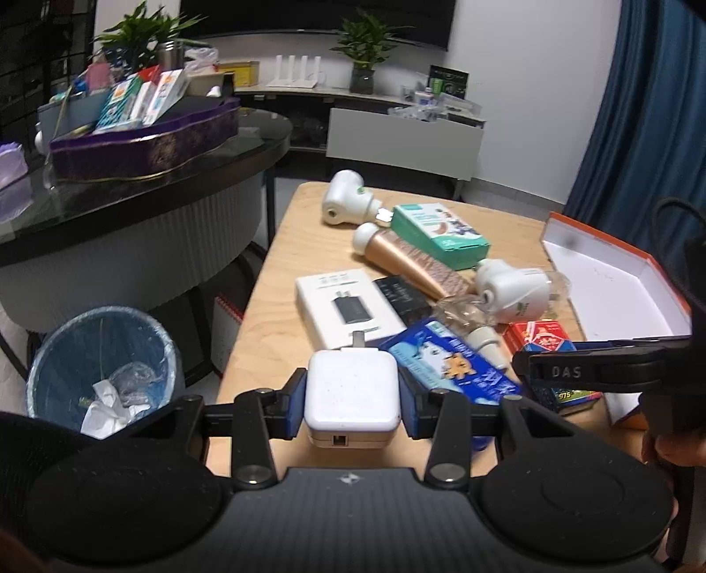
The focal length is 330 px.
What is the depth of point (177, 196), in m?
0.31
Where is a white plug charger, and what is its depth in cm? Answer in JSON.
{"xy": [353, 392], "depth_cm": 12.8}
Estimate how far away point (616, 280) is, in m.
0.38
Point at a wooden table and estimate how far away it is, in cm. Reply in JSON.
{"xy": [282, 264], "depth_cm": 30.6}
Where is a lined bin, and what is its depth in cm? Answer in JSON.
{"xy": [101, 352], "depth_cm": 36.8}
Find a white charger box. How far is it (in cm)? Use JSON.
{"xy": [344, 308], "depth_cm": 22.8}
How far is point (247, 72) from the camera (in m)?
1.20
